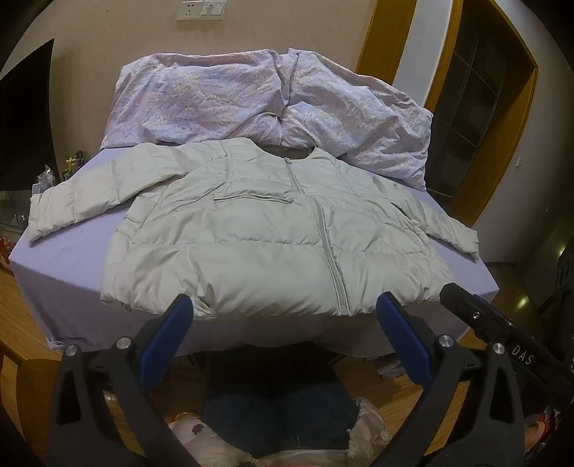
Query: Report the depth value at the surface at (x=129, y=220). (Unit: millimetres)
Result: ~265 mm
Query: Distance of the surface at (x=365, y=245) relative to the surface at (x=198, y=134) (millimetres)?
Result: ~540 mm
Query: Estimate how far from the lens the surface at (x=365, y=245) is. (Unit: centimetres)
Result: ~33.3 cm
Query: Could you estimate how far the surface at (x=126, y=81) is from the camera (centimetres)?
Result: ~44.2 cm
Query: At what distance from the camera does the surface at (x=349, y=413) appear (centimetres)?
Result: ~29.0 cm
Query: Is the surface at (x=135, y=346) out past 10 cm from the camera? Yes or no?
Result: No
